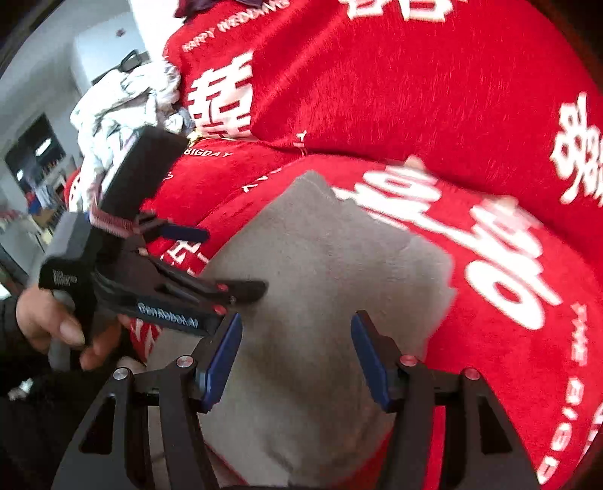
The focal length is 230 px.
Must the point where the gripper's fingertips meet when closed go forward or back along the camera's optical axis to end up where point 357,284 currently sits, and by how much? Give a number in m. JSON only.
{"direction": "forward", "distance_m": 0.050}

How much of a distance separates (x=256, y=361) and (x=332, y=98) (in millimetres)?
446

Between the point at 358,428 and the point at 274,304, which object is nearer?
the point at 358,428

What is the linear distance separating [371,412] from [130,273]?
163mm

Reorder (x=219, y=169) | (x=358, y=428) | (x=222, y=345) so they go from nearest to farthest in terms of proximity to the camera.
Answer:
(x=222, y=345) < (x=358, y=428) < (x=219, y=169)

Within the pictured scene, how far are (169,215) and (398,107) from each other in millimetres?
471

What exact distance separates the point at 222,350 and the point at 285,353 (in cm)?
7.7

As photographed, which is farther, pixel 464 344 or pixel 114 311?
pixel 464 344

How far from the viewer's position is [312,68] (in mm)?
357

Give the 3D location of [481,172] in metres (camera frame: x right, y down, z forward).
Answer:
(0.302, -0.137, 0.271)

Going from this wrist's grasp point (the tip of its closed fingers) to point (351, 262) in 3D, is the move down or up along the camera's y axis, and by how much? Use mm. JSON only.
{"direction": "up", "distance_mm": 32}

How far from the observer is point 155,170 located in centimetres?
10.1

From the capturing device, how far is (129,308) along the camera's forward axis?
10.2 cm

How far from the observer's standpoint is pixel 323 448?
10.3 cm

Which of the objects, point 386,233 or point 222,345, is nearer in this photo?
point 222,345

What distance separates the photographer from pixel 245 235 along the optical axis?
0.229m

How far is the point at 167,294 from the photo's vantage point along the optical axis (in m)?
0.116

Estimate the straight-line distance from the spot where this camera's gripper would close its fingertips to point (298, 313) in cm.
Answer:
4.1

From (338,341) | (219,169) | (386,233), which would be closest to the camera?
(338,341)

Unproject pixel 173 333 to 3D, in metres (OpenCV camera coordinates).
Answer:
(-0.113, 0.070, 0.184)

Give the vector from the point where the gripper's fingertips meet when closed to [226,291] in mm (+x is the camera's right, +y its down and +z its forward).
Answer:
(-47, -13, 17)

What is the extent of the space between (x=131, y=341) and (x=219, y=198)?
0.322 metres

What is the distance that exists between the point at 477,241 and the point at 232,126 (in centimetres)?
65.1

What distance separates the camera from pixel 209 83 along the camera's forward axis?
54.0cm

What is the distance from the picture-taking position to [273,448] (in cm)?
11.1

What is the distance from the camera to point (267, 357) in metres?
0.150

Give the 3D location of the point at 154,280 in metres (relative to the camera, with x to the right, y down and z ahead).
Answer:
(-0.080, 0.013, 0.113)
